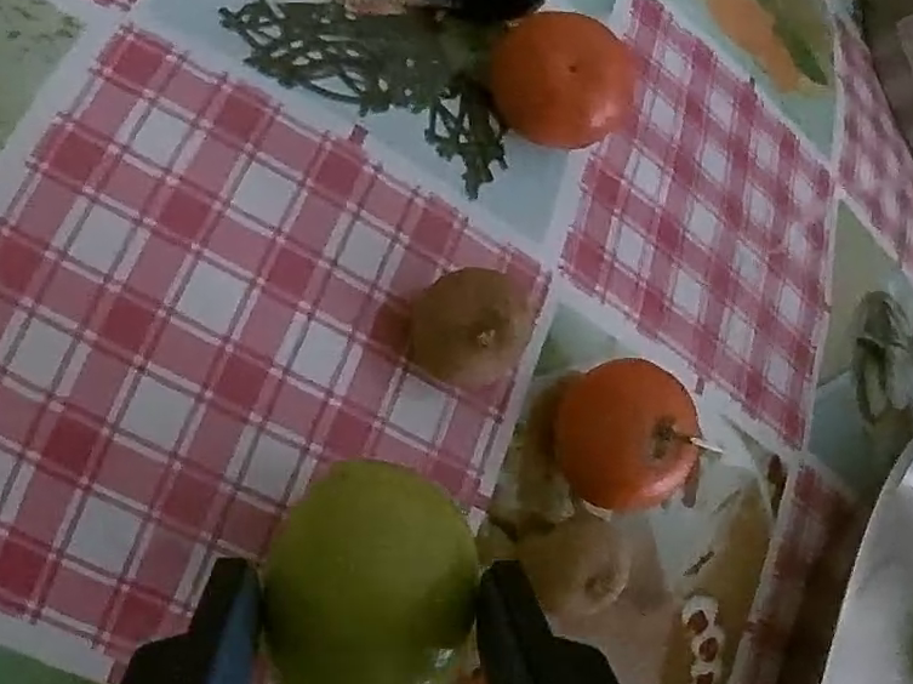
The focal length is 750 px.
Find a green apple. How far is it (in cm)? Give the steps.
Location: (370, 565)
Edges: (266, 563), (460, 649)
Apparent size = √((460 − 266)² + (649 − 563)²) = 212 px
Actual size ≈ 3.6 cm
Depth = focal length × actual size ÷ apparent size = 750 × 3.6 ÷ 212 = 12.7 cm
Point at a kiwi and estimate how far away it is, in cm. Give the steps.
Location: (471, 324)
Edges: (445, 383), (493, 269)
Apparent size = √((493 − 445)² + (383 − 269)²) = 124 px
Actual size ≈ 2.6 cm
Depth = focal length × actual size ÷ apparent size = 750 × 2.6 ÷ 124 = 15.7 cm
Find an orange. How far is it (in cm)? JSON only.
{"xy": [559, 67], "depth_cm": 16.3}
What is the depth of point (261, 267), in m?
0.16
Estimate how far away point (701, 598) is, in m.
0.20
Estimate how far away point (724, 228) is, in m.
0.22
